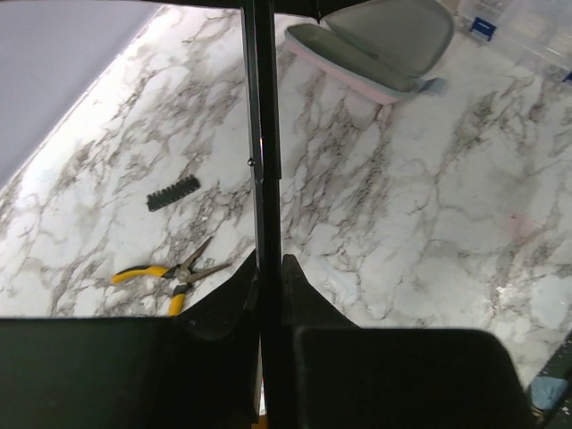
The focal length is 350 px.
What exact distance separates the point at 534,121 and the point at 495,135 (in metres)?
0.05

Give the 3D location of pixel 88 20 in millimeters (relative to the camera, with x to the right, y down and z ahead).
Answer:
(-297, -296, 516)

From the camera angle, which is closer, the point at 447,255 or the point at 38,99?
the point at 447,255

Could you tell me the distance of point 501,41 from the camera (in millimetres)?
409

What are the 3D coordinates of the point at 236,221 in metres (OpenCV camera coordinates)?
(-0.068, 0.003, 0.456)

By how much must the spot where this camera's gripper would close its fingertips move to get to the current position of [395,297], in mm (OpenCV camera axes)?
(127, 70, 245)

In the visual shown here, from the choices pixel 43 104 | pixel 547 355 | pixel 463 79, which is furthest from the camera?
pixel 43 104

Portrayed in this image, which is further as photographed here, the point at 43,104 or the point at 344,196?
the point at 43,104

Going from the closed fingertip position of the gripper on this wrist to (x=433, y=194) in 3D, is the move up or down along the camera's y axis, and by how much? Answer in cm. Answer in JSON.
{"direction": "up", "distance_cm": 4.7}

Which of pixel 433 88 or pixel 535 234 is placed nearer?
pixel 535 234

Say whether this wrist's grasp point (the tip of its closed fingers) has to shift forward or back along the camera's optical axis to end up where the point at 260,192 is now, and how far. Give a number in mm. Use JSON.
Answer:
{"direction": "back", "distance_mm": 51}

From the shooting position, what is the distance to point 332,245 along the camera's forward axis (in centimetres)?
42.2

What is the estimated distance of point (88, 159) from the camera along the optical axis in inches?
20.90

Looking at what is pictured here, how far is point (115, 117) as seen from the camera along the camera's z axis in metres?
0.54

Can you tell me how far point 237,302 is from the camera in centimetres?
8.9

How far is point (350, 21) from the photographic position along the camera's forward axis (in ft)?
1.54

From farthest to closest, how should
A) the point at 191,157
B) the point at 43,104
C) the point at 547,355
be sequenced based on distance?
the point at 43,104, the point at 191,157, the point at 547,355

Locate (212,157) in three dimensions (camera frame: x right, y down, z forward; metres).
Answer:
(-0.105, -0.084, 0.484)

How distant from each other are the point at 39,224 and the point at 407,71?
0.57 meters

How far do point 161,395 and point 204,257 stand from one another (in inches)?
17.05

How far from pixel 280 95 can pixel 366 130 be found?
131mm

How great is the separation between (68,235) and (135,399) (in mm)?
570

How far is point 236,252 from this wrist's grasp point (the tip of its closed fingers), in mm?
304

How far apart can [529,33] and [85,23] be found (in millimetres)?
597

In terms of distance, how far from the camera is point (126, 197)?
0.50 metres

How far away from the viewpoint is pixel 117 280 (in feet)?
1.51

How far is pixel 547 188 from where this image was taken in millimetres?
384
